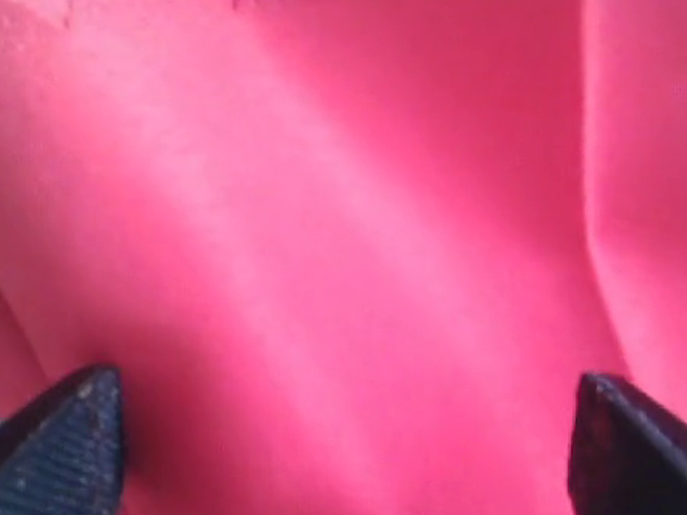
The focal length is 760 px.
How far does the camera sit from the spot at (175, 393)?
12.2 cm.
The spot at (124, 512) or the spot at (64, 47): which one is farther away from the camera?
The spot at (124, 512) is further.
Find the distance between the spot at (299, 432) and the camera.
12.8 cm.
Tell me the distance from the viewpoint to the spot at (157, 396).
Looks like 12.2 cm.
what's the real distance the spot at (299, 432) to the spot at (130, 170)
About 5.1 cm apart.
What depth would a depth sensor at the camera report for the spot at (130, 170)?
Somewhere near 11.7 cm.
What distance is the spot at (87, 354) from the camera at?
Close to 12.2 cm.
